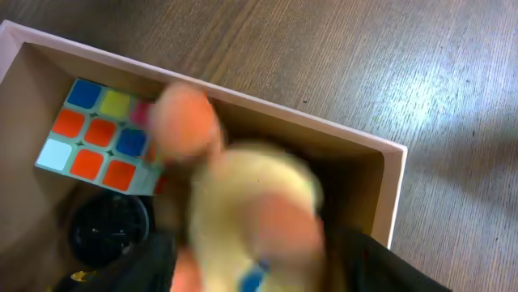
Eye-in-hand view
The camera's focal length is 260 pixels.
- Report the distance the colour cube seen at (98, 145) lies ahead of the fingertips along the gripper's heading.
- Around 6.2 cm forward.
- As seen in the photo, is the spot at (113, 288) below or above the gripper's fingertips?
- The spot at (113, 288) appears below the gripper's fingertips in the photo.
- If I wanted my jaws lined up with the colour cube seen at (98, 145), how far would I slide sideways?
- Roughly 9.1 cm to the left for the colour cube seen at (98, 145).
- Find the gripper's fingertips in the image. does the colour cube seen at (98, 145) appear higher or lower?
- The colour cube seen at (98, 145) is higher in the image.
